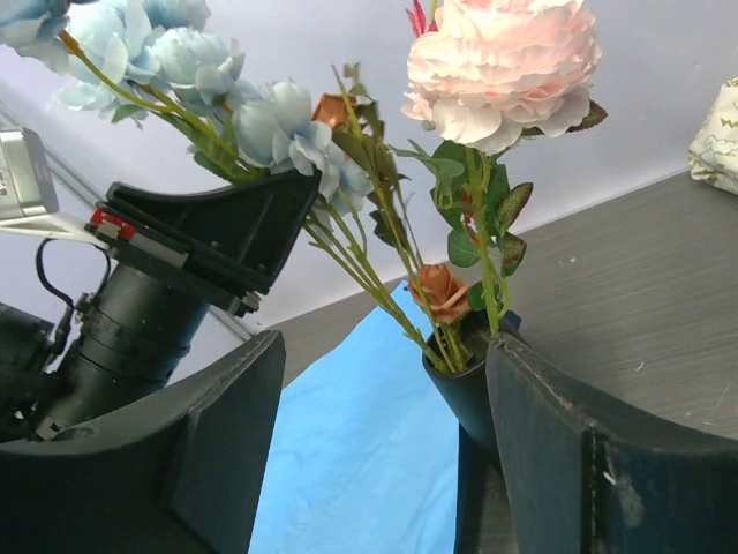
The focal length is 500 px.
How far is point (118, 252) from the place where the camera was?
0.841ft

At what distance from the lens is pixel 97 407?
0.27 metres

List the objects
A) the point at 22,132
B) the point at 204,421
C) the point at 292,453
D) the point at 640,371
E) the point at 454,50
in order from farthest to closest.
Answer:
the point at 292,453 → the point at 640,371 → the point at 22,132 → the point at 454,50 → the point at 204,421

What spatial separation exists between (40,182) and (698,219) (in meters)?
0.65

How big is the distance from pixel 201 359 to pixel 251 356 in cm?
104.8

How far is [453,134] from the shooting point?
197 millimetres

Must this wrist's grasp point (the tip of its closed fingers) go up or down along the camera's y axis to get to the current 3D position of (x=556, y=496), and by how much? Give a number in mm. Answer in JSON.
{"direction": "down", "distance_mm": 19}

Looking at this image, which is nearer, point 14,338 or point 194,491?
point 194,491

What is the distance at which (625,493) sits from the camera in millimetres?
60

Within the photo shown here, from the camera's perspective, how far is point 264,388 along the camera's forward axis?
12.9 centimetres

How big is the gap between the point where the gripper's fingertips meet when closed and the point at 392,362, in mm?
620

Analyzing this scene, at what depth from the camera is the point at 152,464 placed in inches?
2.78

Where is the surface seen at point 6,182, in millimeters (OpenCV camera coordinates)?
(-171, -44, 242)

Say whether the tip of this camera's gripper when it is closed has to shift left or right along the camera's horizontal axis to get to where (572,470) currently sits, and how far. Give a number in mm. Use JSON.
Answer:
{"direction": "right", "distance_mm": 29}

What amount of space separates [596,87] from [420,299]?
47.8cm

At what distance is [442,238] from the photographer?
872 mm

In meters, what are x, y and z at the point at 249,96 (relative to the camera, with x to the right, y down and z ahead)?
(-0.067, -0.102, 0.287)

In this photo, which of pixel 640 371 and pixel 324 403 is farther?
pixel 324 403

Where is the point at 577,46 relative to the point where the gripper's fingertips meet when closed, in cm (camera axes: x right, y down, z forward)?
(7.5, -10.7, 3.6)

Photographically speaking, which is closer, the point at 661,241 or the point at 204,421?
the point at 204,421

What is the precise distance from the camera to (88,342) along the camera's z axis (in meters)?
0.27

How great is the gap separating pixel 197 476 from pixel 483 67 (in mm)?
160

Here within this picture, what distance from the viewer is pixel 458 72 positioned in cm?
18.1

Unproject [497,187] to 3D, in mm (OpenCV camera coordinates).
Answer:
(75, -52, 288)

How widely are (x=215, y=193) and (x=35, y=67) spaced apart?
2.658 feet

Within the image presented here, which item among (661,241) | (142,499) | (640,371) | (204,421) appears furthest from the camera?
(661,241)

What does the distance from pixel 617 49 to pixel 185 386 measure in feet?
2.25
